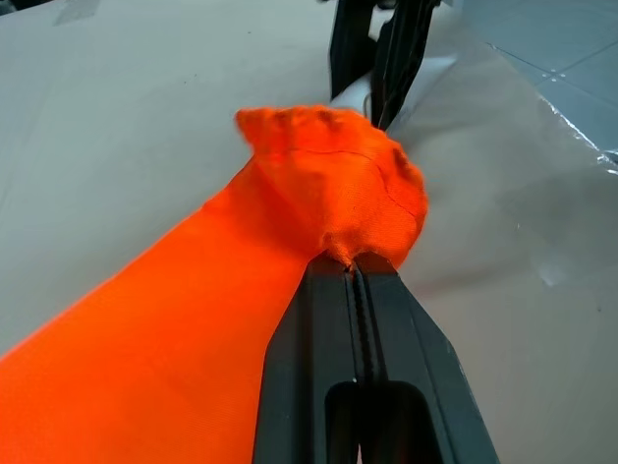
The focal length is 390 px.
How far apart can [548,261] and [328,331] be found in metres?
0.144

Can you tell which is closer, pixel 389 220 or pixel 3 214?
pixel 389 220

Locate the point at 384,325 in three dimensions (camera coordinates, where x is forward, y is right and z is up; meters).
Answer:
(0.065, 0.013, -0.016)

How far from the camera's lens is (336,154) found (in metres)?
0.113

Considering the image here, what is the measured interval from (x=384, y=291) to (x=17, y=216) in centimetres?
26.9

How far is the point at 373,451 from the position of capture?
6.4 centimetres

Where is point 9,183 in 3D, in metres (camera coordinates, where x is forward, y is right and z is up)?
(0.271, -0.213, 0.035)

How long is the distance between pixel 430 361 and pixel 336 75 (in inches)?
6.14

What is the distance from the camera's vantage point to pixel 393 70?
167 mm

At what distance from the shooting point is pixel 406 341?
0.063 m

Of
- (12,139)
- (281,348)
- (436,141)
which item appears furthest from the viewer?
(12,139)

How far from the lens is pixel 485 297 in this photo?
16.2 cm

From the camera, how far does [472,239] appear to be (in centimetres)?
18.0

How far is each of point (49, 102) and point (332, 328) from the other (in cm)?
37.2

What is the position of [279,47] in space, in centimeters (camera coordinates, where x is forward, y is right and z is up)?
(31.7, -2.4, 15.2)

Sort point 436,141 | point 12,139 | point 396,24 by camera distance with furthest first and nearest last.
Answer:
point 12,139 → point 436,141 → point 396,24

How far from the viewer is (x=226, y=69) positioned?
0.309m

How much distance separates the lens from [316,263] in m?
0.082

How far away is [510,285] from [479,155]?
0.080 meters

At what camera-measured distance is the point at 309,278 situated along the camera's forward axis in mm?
77

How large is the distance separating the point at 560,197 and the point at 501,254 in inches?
1.86

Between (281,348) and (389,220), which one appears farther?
(389,220)

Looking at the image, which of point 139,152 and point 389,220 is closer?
point 389,220
